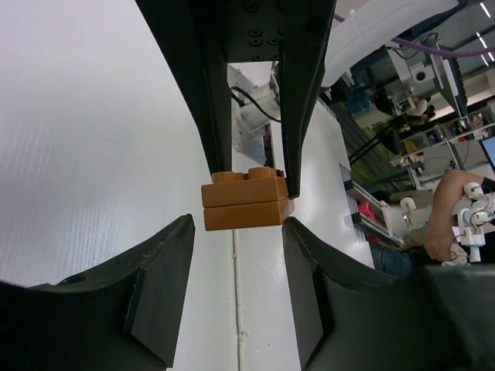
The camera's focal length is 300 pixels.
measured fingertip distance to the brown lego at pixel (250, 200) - 3.0 cm.
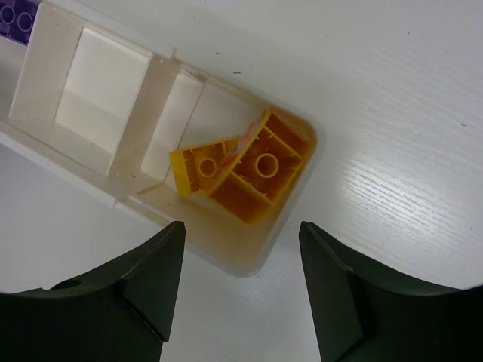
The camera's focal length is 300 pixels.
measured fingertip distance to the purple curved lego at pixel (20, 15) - 22.3 cm.
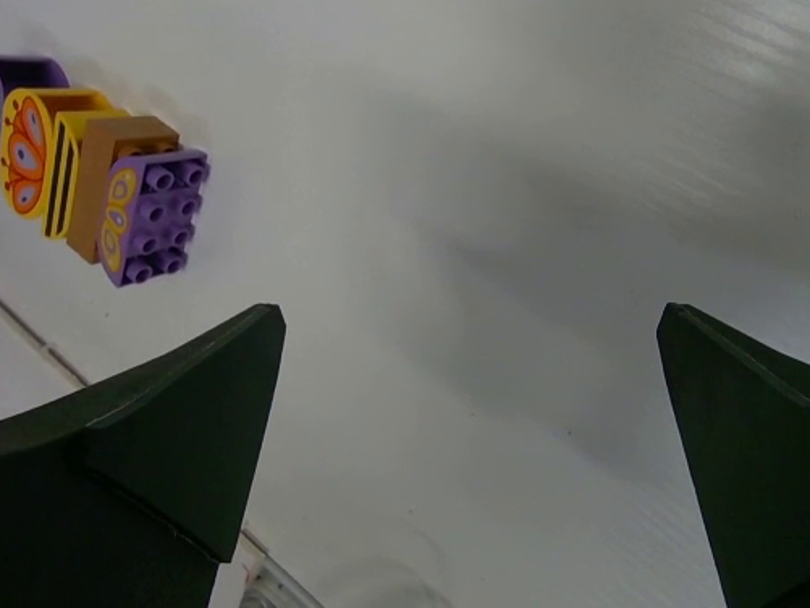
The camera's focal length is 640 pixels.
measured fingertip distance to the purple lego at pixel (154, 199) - 17.5 cm.
